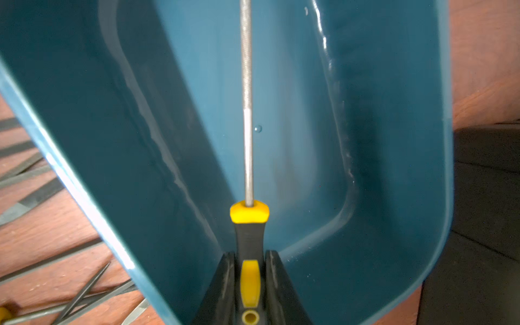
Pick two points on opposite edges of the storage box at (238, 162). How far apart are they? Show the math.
True size ≈ 17.3 cm
Endpoints: (48, 162), (453, 162)
Size in pixels = 453 − 48 = 405 px
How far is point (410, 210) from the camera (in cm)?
11.9
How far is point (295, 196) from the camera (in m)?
0.151
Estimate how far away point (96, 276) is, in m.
0.131
